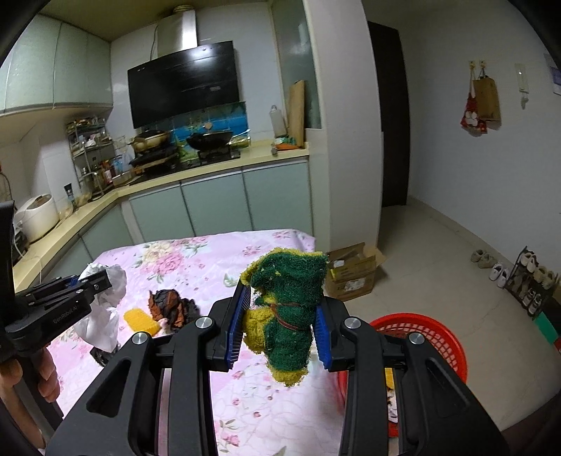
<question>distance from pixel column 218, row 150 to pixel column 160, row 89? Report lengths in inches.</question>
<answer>Estimated: 27.3 inches.</answer>
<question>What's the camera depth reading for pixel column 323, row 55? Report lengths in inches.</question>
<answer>27.6 inches from the camera.</answer>
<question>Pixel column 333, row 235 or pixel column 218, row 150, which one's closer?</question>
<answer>Pixel column 333, row 235, I think.</answer>
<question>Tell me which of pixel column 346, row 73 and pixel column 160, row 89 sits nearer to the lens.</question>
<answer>Pixel column 346, row 73, it seems.</answer>
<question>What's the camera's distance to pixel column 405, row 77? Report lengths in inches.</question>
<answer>Roughly 59.2 inches from the viewpoint.</answer>
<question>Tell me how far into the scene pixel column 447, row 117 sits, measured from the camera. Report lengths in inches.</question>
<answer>About 49.5 inches from the camera.</answer>
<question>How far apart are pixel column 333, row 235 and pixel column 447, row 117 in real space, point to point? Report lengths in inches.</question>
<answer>Close to 62.0 inches.</answer>
